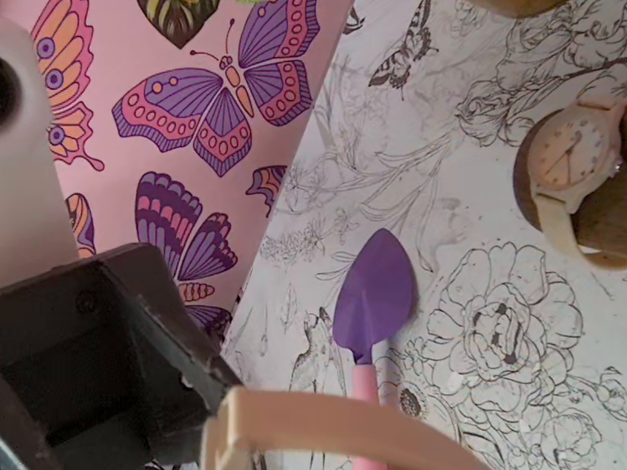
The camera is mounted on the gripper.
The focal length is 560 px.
**How far away does the surface at column 381, row 309 sit from the point where this was shot? I need it in cm.**
42.9

**Say the depth of the surface at column 13, row 309. I need it in cm.**
15.9

**dist the surface at column 553, row 358 to the surface at column 509, row 152? I need it in cm.**
12.7

**What is the depth value of the surface at column 405, row 316? I need it in cm.**
43.0

